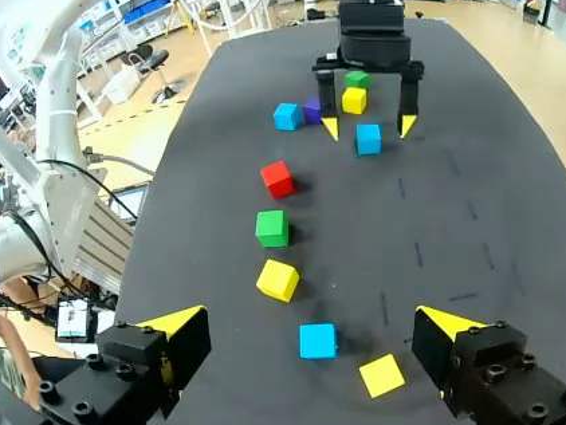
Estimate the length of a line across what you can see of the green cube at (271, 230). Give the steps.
Physical span ≈ 4.0 cm
Opposite edges: (271, 211), (271, 247)
Span in the image = 247 - 211 = 36 px
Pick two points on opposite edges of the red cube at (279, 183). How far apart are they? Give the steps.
Physical span ≈ 4.4 cm
Opposite edges: (271, 164), (284, 196)
Span in the image = √((284 - 271)² + (196 - 164)²) = 35 px
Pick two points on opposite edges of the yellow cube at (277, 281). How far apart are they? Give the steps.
Physical span ≈ 3.4 cm
Opposite edges: (272, 297), (284, 264)
Span in the image = √((284 - 272)² + (297 - 264)²) = 35 px
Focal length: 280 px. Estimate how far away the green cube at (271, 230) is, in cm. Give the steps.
Depth = focal length · physical span / span in the image = 280 · 4.0 / 36 = 31.1 cm
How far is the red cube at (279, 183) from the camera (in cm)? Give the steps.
Depth = focal length · physical span / span in the image = 280 · 4.4 / 35 = 35.2 cm
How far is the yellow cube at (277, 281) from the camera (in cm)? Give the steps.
Depth = focal length · physical span / span in the image = 280 · 3.4 / 35 = 27.2 cm
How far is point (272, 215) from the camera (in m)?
0.308
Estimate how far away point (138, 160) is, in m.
1.610
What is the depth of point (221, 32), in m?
2.693
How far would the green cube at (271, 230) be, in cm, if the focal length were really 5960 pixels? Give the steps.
Depth = focal length · physical span / span in the image = 5960 · 4.0 / 36 = 662.2 cm
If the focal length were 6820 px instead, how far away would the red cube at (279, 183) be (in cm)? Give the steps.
Depth = focal length · physical span / span in the image = 6820 · 4.4 / 35 = 857.4 cm
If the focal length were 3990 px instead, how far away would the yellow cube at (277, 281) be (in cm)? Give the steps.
Depth = focal length · physical span / span in the image = 3990 · 3.4 / 35 = 387.6 cm
